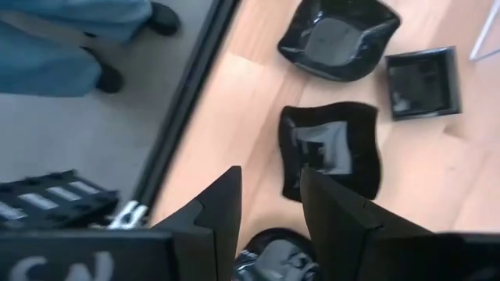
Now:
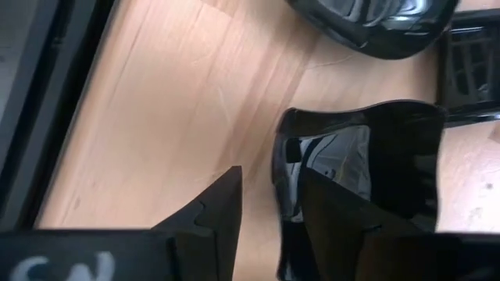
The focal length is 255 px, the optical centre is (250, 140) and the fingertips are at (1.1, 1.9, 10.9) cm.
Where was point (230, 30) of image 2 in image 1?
[263, 73]
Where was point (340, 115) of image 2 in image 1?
[313, 109]
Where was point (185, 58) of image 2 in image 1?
[240, 87]
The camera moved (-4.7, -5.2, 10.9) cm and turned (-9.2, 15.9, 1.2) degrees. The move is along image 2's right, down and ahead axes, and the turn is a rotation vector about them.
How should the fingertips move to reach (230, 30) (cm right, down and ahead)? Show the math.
In image 1: (263, 73)
Lens distortion: small
With the camera's turn undone = (263, 73) rotated by (9.2, -15.9, -1.2) degrees = (188, 25)
Shift in x = 188 - 230 = -42 px
Pixels from centre = 188 - 250 = -62 px
Depth = (focal length · move right - pixels from centre · move ahead) / shift = (255 · (-4.7) - (-62) · 10.9) / (-42) = (-1198.5 - (-675.8)) / (-42) = -522.7 / (-42) = 12.4 cm
Right of the camera = (x - centre x) · depth / focal length = (230 - 250) · 12.4 / 255 = -1.0 cm
Down from the camera = (y - centre y) · depth / focal length = (30 - 140) · 12.4 / 255 = -5.3 cm
From the fingertips = (right, down, depth) - fingertips = (-1.0, -5.3, 12.4) - (1.1, 1.9, 10.9) = (-2.1, -7.2, 1.5) cm
Is that point where the fingertips would close? no
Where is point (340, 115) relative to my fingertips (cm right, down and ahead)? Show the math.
In image 1: (313, 109)
Lens distortion: small
With the camera's turn undone = (313, 109) rotated by (9.2, -15.9, -1.2) degrees = (241, 67)
Shift in x = 241 - 340 = -99 px
Pixels from centre = 241 - 250 = -9 px
Depth = (focal length · move right - pixels from centre · move ahead) / shift = (255 · (-4.7) - (-9) · 10.9) / (-99) = (-1198.5 - (-98.1)) / (-99) = -1100.4 / (-99) = 11.1 cm
Right of the camera = (x - centre x) · depth / focal length = (340 - 250) · 11.1 / 255 = 3.9 cm
Down from the camera = (y - centre y) · depth / focal length = (115 - 140) · 11.1 / 255 = -1.1 cm
From the fingertips = (right, down, depth) - fingertips = (3.9, -1.1, 11.1) - (1.1, 1.9, 10.9) = (2.8, -3.0, 0.2) cm
Is that point where the fingertips would close? no
